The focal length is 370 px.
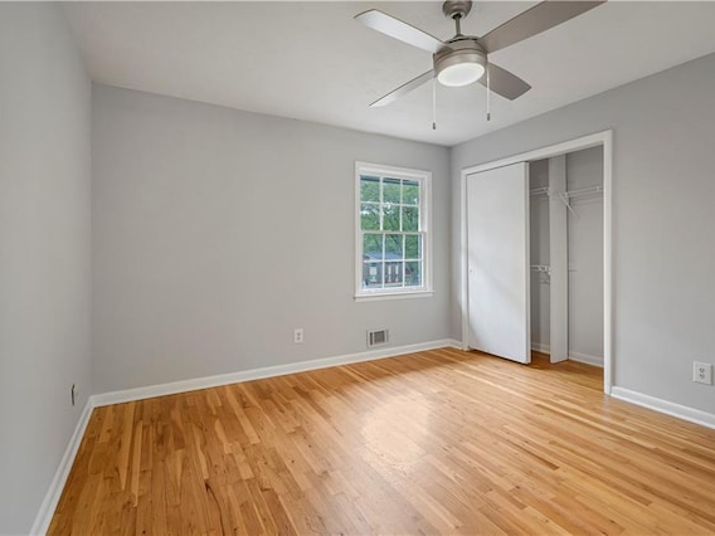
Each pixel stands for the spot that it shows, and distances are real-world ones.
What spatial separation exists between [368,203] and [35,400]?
3200 mm

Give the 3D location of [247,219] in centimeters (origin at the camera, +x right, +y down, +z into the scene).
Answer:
(-101, -45, 341)

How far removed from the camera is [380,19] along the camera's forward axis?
153 centimetres

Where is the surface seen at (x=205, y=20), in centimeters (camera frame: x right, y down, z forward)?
(-85, -140, 209)

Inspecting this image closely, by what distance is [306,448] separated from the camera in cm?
221

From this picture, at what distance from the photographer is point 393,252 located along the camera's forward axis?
4303 mm

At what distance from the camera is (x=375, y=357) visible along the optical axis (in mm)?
4074

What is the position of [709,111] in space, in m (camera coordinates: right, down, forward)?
(2.37, -1.06, 2.41)

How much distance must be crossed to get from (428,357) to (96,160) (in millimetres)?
3589

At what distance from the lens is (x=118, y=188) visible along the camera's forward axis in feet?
9.61

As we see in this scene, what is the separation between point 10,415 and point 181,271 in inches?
75.7

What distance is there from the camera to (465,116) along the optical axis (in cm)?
351

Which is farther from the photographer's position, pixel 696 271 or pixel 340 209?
pixel 340 209

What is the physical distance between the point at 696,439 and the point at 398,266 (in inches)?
113

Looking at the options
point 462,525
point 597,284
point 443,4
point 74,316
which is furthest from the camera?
point 597,284

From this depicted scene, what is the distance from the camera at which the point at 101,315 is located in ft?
9.46

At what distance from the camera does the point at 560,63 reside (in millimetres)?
2530

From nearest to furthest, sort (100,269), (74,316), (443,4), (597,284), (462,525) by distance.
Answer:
(462,525)
(443,4)
(74,316)
(100,269)
(597,284)

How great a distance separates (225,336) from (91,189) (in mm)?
1556

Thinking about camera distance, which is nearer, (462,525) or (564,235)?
(462,525)

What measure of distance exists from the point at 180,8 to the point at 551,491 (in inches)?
123

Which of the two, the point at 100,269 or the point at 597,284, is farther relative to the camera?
the point at 597,284

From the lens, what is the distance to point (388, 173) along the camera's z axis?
4.20 meters
